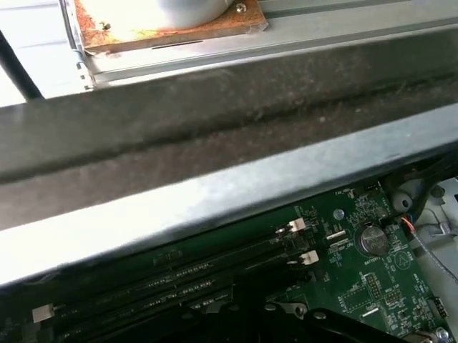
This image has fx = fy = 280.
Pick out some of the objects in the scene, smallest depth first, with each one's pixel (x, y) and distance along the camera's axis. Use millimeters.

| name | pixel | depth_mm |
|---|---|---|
| grey metal bar | [170, 213] | 32 |
| silver metal screw | [319, 315] | 103 |
| black memory slot | [139, 311] | 157 |
| black memory slot | [147, 288] | 162 |
| silver metal screw | [300, 311] | 174 |
| thin grey cable | [444, 269] | 177 |
| green circuit board | [388, 292] | 188 |
| silver metal screw | [338, 214] | 196 |
| thin grey cable | [71, 39] | 219 |
| copper plate | [97, 36] | 222 |

